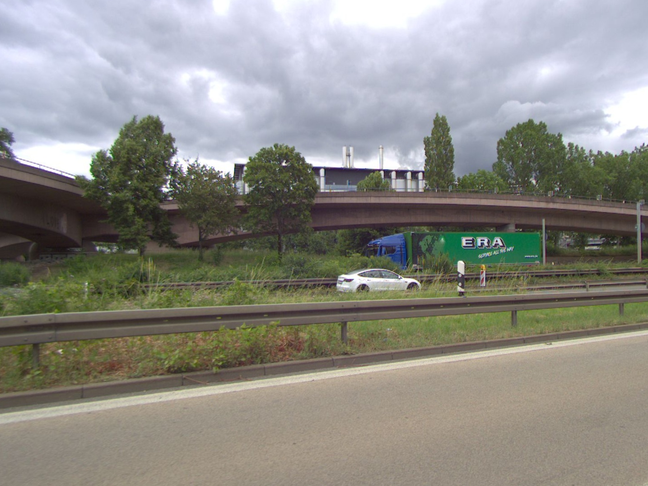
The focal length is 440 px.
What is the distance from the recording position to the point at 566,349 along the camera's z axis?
7.12m

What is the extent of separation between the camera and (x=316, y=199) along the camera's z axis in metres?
50.4

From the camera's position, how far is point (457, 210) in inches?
1982

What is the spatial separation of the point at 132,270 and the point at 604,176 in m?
69.5

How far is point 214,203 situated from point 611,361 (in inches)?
1515

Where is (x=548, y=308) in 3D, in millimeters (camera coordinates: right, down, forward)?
(5684, 1586, 10943)

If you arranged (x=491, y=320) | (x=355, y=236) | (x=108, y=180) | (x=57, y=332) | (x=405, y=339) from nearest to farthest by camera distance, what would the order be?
(x=57, y=332) < (x=405, y=339) < (x=491, y=320) < (x=108, y=180) < (x=355, y=236)

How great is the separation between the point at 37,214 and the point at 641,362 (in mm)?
48106

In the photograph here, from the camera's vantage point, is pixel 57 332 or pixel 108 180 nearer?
pixel 57 332

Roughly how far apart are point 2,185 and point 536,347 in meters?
41.5

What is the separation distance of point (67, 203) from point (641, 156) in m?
86.0

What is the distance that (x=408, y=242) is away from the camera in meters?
35.0

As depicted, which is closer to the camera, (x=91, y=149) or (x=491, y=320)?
(x=491, y=320)

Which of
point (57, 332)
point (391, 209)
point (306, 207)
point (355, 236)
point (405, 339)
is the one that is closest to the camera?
point (57, 332)

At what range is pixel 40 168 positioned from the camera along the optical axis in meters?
36.0

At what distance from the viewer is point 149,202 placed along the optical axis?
3887cm

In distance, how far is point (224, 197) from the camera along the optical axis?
151 feet

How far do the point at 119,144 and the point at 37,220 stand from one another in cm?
1172

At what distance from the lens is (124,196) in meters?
37.8

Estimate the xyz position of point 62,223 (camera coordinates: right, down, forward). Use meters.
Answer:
(-27.63, -1.94, 48.48)

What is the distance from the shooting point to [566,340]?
7.86 meters

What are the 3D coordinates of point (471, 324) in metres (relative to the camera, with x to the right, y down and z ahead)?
(2.84, 1.52, 8.38)

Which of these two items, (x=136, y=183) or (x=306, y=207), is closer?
(x=136, y=183)
